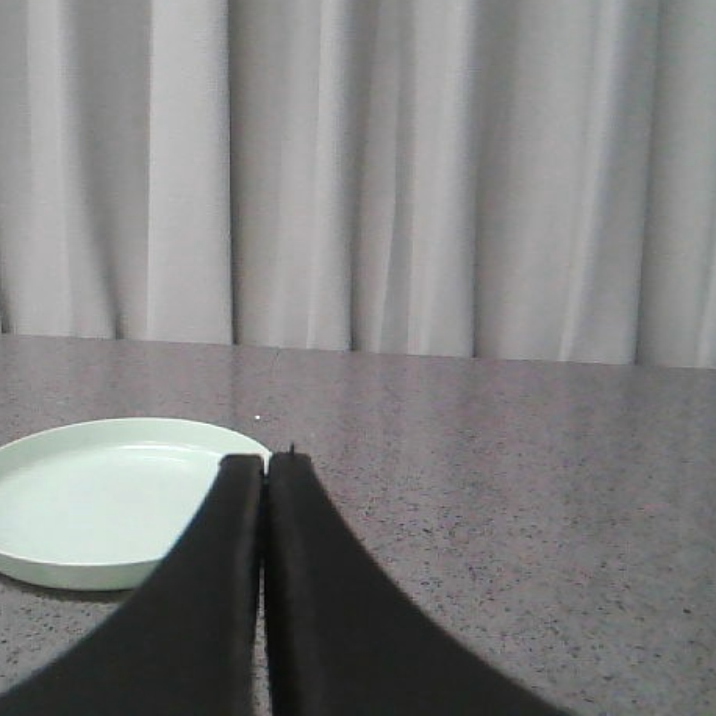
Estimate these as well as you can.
Is the gripper currently to the right of the plate seen at (x=75, y=505), so that it must move left? (Y/N) Answer: Y
Camera distance of the plate seen at (x=75, y=505)? Answer: 442 mm
